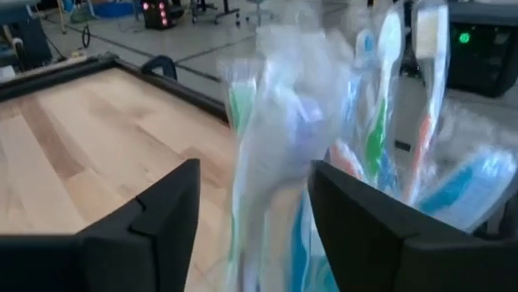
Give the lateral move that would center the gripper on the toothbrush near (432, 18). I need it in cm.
Something like 11.6 centimeters to the right.
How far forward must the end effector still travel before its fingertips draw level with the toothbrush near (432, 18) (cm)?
Still 10.4 centimeters.
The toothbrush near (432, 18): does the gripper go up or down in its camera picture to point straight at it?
Go up.
